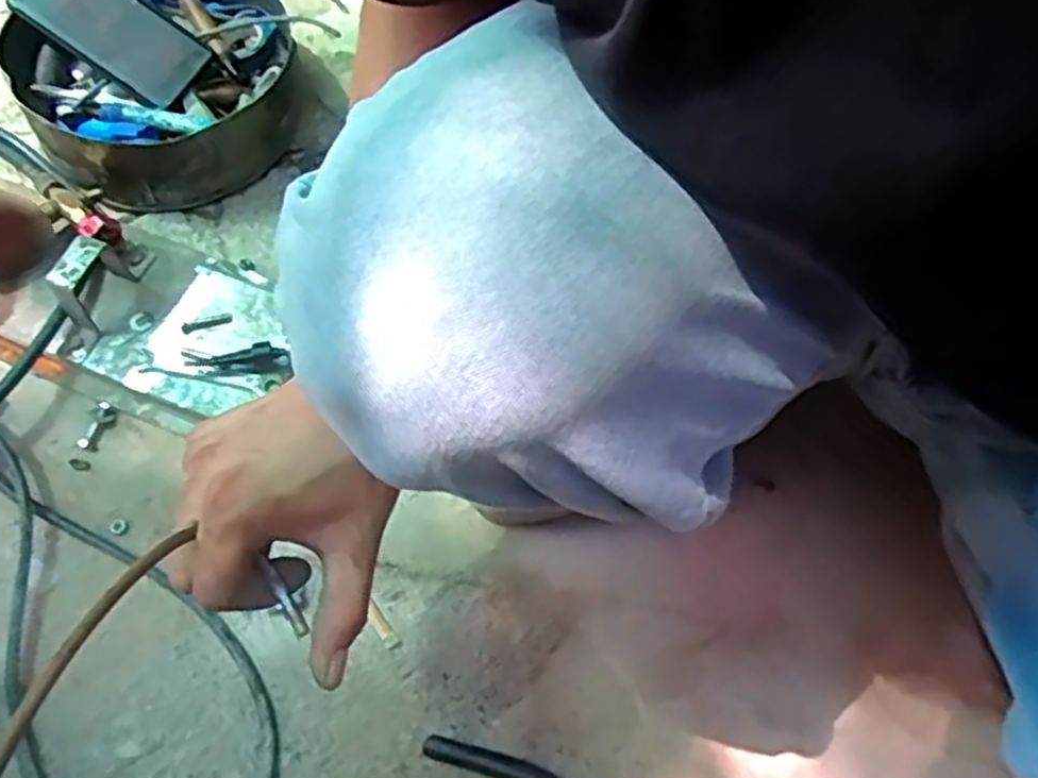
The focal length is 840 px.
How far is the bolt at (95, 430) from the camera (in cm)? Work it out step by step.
Opposite edges: (110, 404), (85, 451)
Physical size ≈ 4.1 cm
Size in the image = √((110 - 85)² + (451 - 404)²) = 53 px
Distance from the camera = focal length · physical size / size in the image = 840 · 4.1 / 53 = 65.0 cm
